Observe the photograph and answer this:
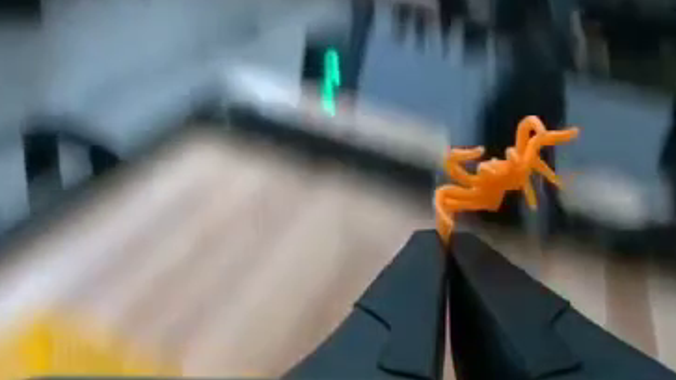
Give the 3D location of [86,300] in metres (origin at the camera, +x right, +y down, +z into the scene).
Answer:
(-0.192, 0.085, 0.488)

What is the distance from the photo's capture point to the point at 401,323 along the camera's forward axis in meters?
0.07

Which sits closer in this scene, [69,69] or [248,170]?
[248,170]

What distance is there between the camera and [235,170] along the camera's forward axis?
68.1 cm

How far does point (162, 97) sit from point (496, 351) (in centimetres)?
284.5

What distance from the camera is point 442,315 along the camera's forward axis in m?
0.07

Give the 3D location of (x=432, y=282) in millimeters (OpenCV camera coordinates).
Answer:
(13, 12, 82)

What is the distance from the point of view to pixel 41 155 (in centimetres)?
62.7

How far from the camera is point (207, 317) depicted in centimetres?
48.9

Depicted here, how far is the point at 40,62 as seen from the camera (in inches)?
114.60

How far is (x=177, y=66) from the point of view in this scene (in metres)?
3.10

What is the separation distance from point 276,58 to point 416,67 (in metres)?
1.88

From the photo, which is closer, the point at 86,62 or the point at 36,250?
the point at 36,250

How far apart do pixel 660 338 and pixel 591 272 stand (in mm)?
93

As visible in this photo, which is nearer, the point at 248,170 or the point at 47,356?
the point at 47,356

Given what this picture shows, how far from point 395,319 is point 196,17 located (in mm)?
3917

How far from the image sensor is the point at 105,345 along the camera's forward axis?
0.39 metres
